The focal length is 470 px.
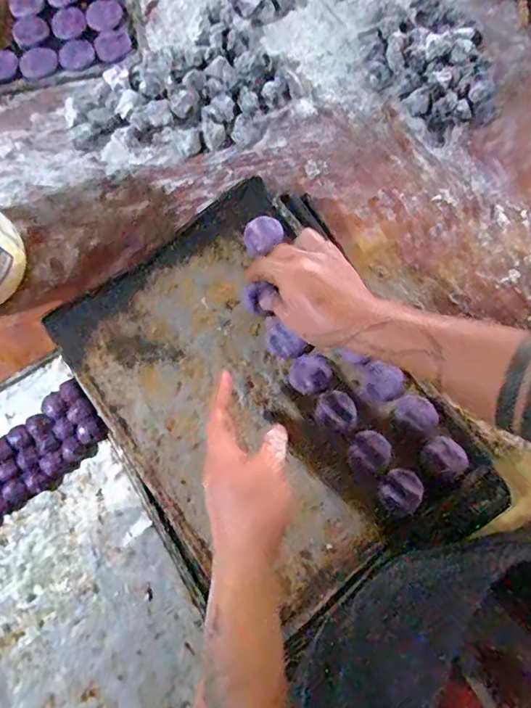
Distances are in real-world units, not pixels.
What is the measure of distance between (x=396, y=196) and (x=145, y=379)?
0.410m

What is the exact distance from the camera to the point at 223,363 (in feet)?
1.791

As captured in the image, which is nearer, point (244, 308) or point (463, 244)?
point (244, 308)

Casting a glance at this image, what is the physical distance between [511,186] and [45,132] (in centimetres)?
64.5

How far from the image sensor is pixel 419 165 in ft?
2.110

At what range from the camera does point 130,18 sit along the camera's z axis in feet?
2.248

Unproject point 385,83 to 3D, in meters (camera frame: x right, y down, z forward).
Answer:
(0.172, -0.388, 0.668)

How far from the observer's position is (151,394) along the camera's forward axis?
0.534 meters

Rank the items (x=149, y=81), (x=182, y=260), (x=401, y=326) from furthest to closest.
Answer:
(x=149, y=81) → (x=182, y=260) → (x=401, y=326)

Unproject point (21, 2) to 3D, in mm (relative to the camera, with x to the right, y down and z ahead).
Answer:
(-359, -517, 687)

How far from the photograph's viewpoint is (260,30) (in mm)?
693

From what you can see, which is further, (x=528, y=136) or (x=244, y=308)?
(x=528, y=136)

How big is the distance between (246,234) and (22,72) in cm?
41.9

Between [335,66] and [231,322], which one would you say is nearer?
[231,322]

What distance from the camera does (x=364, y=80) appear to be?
67.2 centimetres

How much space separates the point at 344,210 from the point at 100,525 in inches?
19.70

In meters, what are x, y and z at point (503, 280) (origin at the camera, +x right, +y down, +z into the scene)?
(0.306, -0.094, 0.599)

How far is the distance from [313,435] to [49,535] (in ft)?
1.059

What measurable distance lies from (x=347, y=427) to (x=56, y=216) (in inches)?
18.43

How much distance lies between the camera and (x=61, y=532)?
0.534 metres

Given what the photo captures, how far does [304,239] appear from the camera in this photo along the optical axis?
0.517m

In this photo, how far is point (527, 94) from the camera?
62.7cm

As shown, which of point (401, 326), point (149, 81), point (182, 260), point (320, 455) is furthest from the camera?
point (149, 81)
